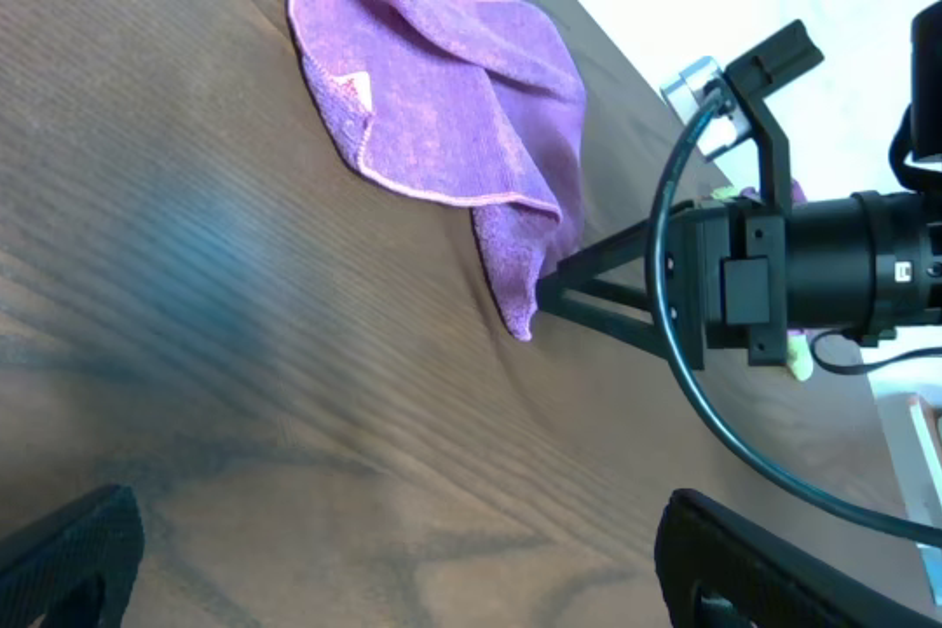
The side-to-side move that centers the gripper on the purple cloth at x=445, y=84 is 3 centimetres right.
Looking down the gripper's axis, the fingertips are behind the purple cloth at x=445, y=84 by 30 centimetres.
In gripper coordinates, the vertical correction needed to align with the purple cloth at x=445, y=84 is 5 centimetres up.
